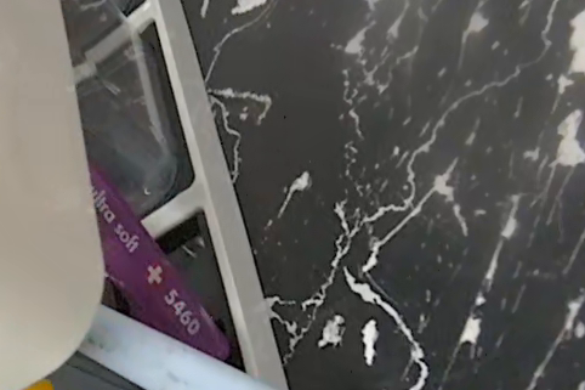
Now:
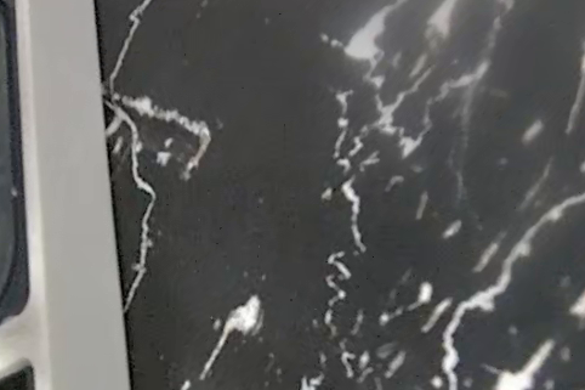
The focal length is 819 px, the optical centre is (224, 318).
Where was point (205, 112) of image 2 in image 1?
[266, 90]
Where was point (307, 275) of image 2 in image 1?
[333, 156]
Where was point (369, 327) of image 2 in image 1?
[368, 172]
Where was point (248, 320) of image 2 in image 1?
[302, 183]
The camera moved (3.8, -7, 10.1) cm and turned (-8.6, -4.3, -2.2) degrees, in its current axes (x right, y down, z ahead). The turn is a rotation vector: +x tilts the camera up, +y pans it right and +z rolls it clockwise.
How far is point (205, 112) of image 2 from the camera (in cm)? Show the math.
Match in image 1: (266, 90)
Lens distortion: small, but non-square pixels can throw off triangulation
Estimated depth ≈ 14.0 cm
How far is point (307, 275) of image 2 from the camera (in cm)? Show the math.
Match in image 1: (333, 156)
Lens distortion: small, but non-square pixels can throw off triangulation
Estimated depth ≈ 12.1 cm
